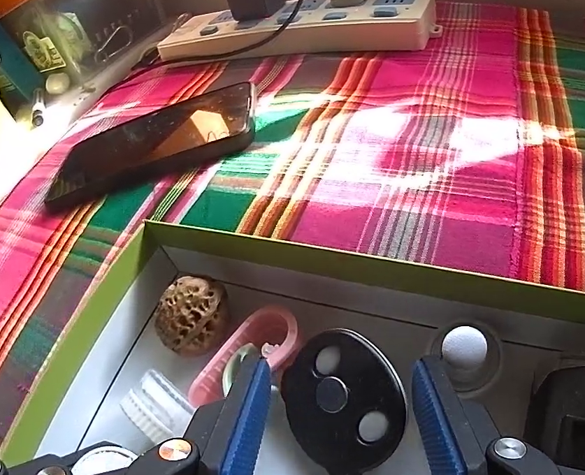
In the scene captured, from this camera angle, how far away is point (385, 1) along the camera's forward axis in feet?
1.01

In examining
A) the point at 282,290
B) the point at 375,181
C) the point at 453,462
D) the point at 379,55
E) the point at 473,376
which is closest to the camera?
the point at 453,462

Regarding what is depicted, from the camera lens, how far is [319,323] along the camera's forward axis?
0.16 m

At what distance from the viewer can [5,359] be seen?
201mm

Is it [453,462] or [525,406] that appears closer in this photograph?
[453,462]

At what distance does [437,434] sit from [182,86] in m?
0.35

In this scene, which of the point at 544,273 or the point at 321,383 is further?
the point at 544,273

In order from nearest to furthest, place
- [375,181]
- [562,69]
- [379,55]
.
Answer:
[375,181]
[562,69]
[379,55]

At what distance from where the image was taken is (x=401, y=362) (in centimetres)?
14.1

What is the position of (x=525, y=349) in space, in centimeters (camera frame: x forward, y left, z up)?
(12.8, -7.9, -3.8)

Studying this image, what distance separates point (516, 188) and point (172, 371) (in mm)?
171

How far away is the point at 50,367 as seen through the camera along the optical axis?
0.14 m

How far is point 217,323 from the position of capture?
155 millimetres

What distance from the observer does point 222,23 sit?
37.0 centimetres

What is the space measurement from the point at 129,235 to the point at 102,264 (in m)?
0.02

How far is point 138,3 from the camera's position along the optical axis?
487mm

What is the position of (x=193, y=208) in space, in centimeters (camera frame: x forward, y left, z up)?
(22.9, 5.3, 1.6)

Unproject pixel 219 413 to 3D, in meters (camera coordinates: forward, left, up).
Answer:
(0.090, 0.017, -0.039)

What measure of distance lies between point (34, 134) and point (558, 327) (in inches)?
19.55

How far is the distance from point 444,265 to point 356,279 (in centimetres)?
4.3

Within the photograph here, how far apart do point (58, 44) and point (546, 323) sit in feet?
1.81

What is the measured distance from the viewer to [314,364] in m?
0.13

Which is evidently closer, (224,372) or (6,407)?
(224,372)
